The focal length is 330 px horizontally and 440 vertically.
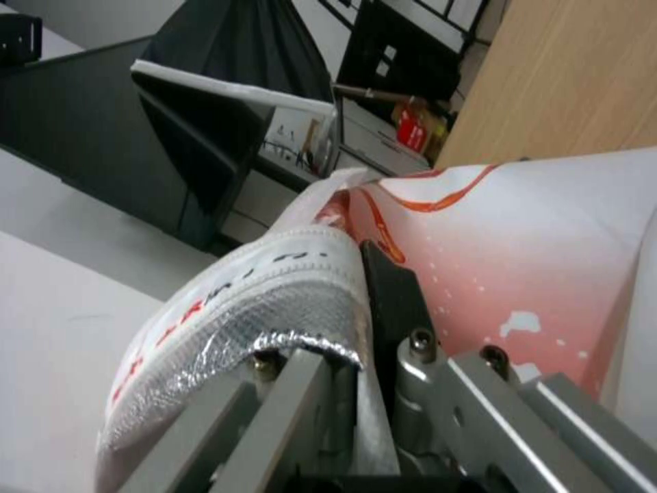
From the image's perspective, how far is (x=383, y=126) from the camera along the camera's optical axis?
2.575 m

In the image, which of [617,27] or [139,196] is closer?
[617,27]

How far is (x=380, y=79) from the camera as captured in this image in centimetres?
253.7

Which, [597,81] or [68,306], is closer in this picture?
[597,81]

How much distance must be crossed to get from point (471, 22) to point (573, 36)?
2.384 m

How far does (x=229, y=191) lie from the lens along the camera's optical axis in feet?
3.046

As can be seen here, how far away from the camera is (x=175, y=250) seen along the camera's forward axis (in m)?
0.944

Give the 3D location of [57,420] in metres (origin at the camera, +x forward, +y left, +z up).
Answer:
(0.809, 0.667, -0.312)

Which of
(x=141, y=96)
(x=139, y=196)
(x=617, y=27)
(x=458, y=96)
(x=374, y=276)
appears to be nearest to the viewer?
(x=374, y=276)

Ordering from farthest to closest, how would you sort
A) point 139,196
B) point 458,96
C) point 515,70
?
point 458,96 > point 139,196 > point 515,70

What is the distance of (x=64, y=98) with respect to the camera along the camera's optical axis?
0.822 m

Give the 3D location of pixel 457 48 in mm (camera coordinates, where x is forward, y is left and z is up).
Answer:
(2457, -958, 1125)

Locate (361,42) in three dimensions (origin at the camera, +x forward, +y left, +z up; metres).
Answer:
(2.411, -0.233, 1.138)

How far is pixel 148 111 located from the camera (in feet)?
3.131

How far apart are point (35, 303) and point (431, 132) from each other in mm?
2244

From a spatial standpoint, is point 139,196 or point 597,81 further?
point 139,196

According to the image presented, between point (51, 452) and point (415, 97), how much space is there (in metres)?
2.575

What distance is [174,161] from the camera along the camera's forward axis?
891 mm

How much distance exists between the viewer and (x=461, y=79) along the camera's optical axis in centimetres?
252.0

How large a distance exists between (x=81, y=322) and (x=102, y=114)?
15.79 inches

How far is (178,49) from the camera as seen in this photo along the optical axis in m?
1.046

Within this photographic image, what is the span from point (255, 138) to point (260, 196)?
16.8 centimetres

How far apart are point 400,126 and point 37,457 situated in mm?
2397
